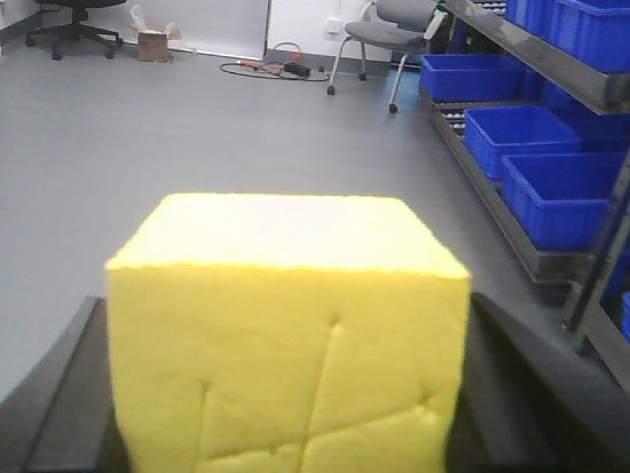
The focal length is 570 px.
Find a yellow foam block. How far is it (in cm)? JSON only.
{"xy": [284, 337], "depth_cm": 7.9}
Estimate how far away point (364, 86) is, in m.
3.59
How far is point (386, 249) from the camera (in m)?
0.08
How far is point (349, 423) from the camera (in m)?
0.08
